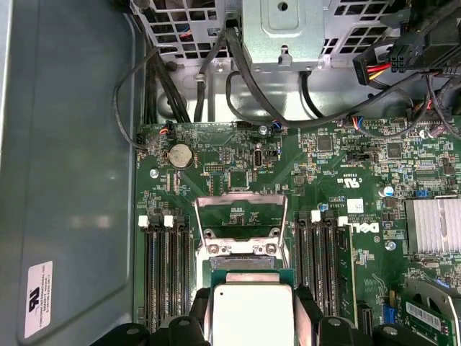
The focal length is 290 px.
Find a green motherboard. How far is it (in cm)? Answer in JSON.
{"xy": [341, 178], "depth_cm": 23.9}
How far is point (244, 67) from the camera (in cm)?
17.9
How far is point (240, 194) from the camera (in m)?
0.230
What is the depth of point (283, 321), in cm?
14.2
